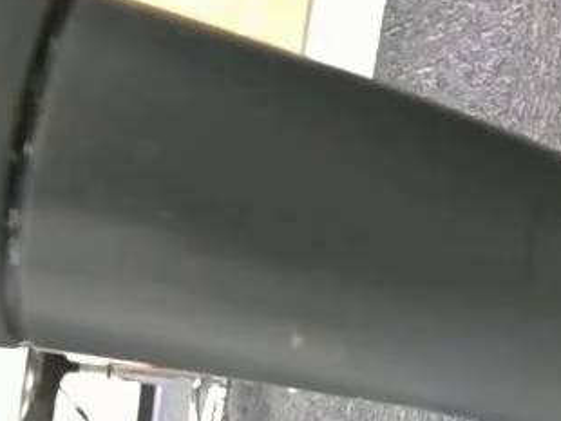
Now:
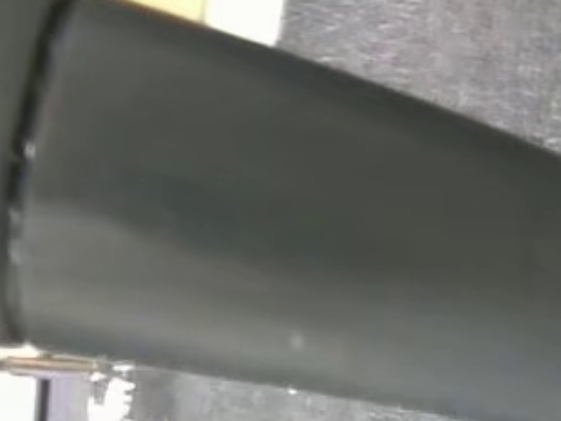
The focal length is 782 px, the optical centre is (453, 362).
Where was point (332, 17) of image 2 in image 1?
[433, 27]
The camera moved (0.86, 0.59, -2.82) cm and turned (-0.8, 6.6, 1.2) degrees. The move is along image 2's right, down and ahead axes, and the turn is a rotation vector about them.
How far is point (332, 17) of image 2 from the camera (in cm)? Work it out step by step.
Same point in image 1: (433, 27)
Lens distortion: small
With the camera's turn undone = (433, 27) rotated by (0.8, -6.6, -1.2) degrees = (335, 12)
Shift in y = 12 − 17 = -5 px, too small to triangulate
Estimated depth ≈ 117.4 cm
